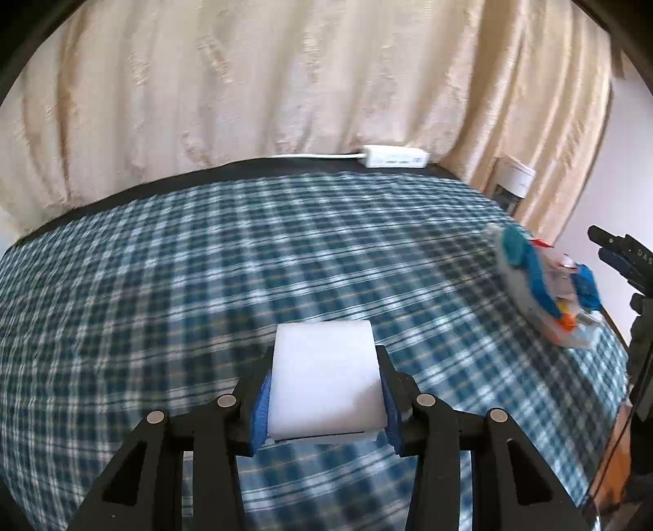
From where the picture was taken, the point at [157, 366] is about 15.4 cm away.
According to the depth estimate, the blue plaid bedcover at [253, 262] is 24.4 cm from the camera.
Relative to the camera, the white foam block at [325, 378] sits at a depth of 9.6 cm.
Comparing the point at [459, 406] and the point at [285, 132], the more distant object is the point at [285, 132].
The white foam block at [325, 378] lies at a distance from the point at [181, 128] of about 45.2 cm.
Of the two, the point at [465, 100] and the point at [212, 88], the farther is the point at [465, 100].
